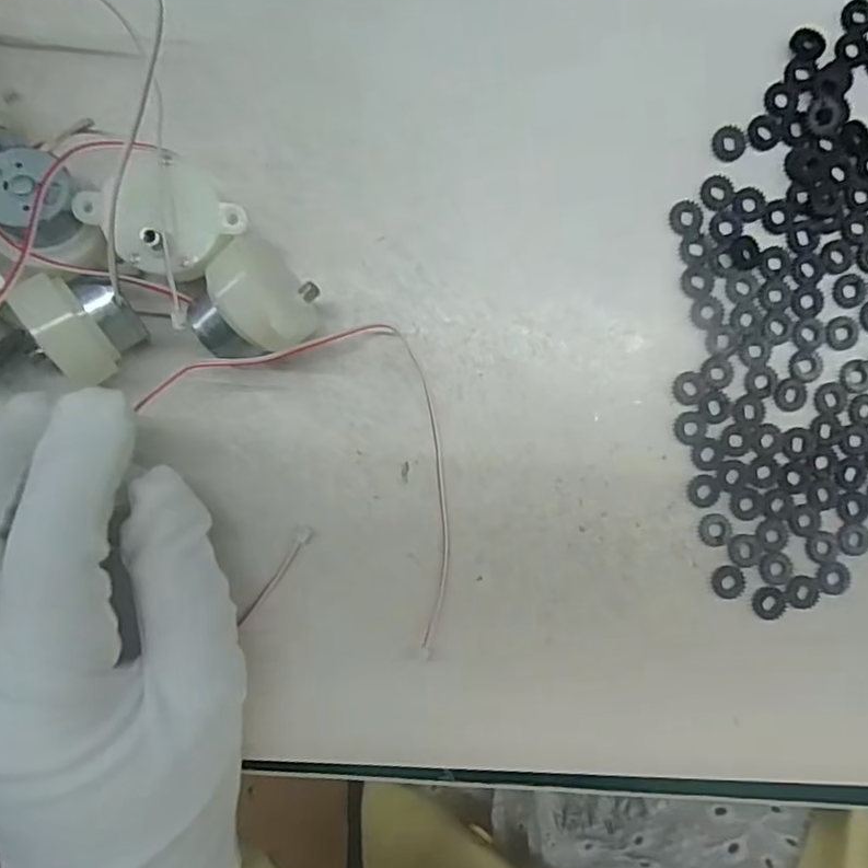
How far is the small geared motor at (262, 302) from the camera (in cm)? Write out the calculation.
Opposite edges: (190, 311), (317, 311)
Actual span ≈ 3.7 cm
Span in pixels = 317 - 190 = 127 px
Focal length ≈ 660 px
Depth = focal length * actual span / span in pixels = 660 * 3.7 / 127 = 19.2 cm
